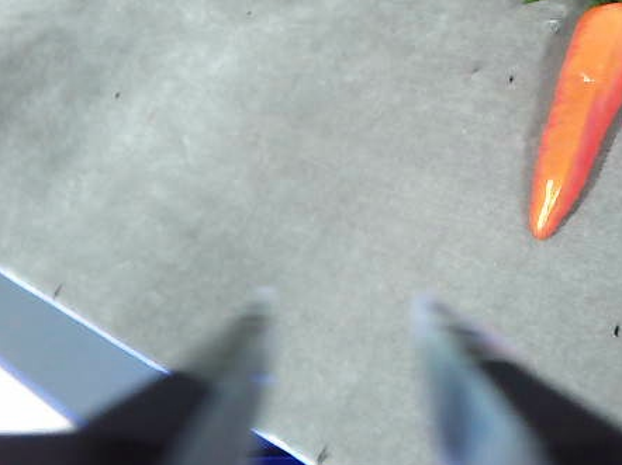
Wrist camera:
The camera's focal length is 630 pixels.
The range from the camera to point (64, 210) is 46.9 cm.
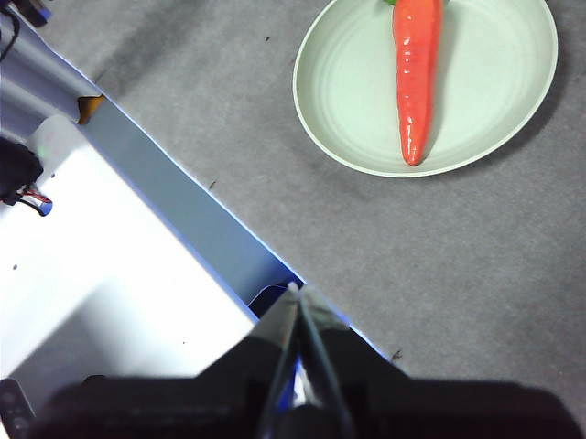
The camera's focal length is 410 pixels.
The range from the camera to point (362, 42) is 37.0 cm.
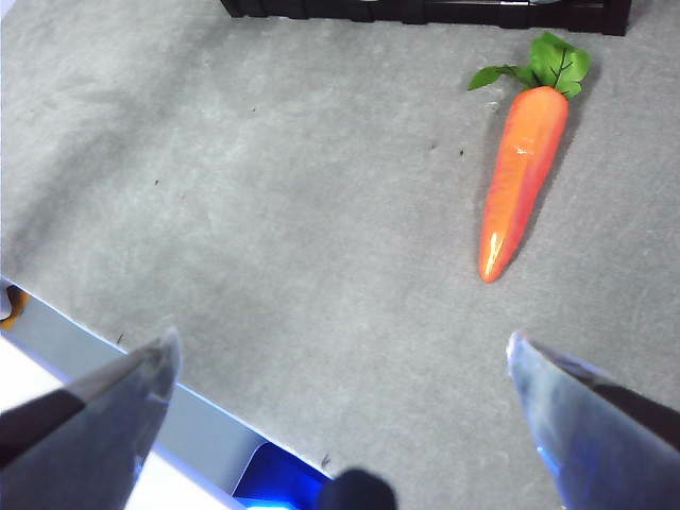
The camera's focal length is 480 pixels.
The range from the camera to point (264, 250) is 40.2 cm.
